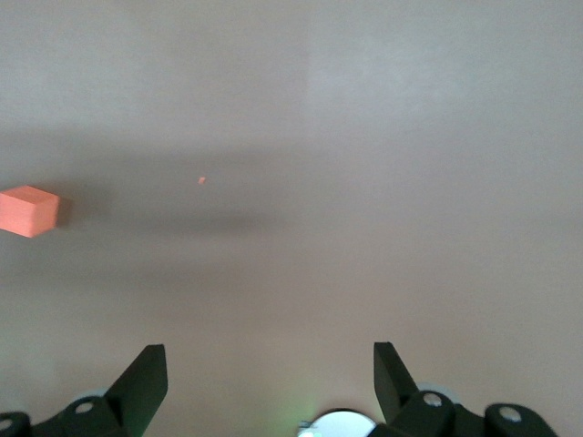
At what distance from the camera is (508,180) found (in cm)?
57.1

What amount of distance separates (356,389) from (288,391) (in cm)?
14.1

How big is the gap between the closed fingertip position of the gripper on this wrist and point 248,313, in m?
0.539

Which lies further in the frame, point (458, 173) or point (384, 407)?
point (458, 173)

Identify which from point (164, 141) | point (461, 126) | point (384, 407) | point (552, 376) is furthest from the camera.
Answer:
point (552, 376)

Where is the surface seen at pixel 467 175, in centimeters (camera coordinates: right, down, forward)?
(28.5, -7.3, 57.4)

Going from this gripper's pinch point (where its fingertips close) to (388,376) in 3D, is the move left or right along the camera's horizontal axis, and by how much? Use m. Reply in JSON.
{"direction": "right", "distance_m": 0.044}

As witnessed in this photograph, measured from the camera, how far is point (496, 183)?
1.885ft

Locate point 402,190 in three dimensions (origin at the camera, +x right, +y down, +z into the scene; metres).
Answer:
(0.181, -0.049, 0.590)

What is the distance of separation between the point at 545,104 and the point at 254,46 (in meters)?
0.454

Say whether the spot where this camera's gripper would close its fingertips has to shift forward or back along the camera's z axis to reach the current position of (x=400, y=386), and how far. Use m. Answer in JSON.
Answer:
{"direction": "back", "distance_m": 0.050}

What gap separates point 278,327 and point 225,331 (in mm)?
107

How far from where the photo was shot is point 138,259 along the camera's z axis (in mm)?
667

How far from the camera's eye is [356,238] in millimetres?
621

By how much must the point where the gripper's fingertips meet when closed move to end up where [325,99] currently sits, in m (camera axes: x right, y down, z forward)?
(0.061, -0.250, 0.393)

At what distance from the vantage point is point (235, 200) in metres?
0.618

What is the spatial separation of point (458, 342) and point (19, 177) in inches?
34.31

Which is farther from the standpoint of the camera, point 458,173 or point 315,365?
point 315,365

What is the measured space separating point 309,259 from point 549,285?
42.9 cm

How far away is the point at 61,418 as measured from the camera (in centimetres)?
10.0

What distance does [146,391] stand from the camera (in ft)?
0.423

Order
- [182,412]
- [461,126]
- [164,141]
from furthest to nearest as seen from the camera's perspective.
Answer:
1. [182,412]
2. [164,141]
3. [461,126]

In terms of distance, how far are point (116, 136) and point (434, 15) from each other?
0.542 meters

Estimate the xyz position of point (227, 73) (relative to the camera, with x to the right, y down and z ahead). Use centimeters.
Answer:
(-10.6, -23.3, 55.7)

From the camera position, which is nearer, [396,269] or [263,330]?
[396,269]

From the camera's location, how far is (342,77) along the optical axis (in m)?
0.546

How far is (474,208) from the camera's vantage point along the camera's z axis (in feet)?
1.934
